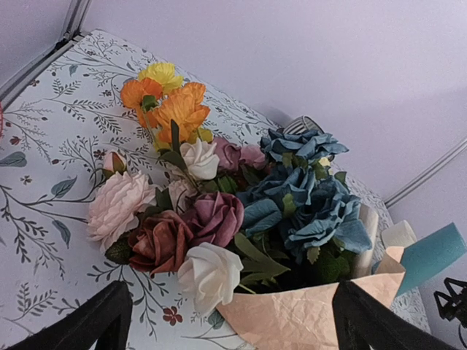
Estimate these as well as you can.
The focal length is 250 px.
- Left/right offset of the long-stemmed artificial flowers at pixel (x=220, y=211) with respect to the end effector? Round it.
- left 0.01 metres
